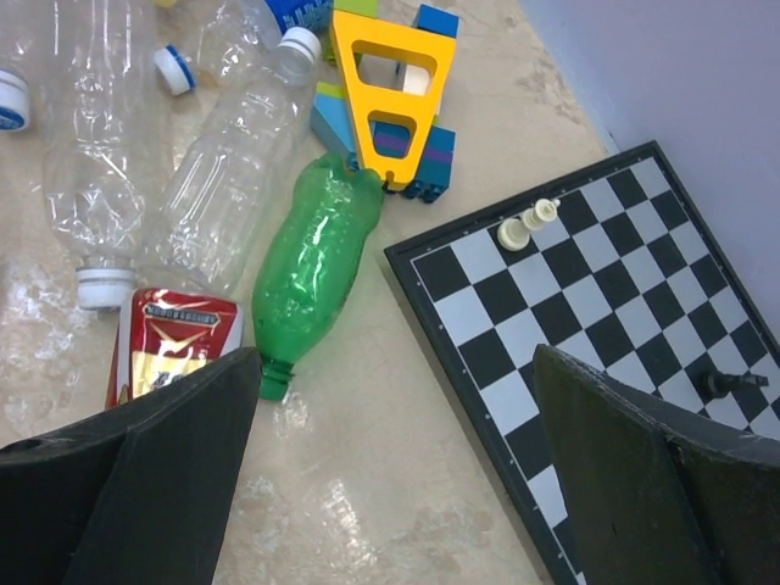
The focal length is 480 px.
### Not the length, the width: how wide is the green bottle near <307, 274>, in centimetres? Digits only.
5.6

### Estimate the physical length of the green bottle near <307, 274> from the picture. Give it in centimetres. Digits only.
14.7

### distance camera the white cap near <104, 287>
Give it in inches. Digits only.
11.0

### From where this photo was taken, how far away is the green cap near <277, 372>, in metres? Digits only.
0.295

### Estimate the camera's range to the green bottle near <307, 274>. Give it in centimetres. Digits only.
29.4

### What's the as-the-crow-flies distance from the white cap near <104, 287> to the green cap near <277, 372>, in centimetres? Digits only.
11.3

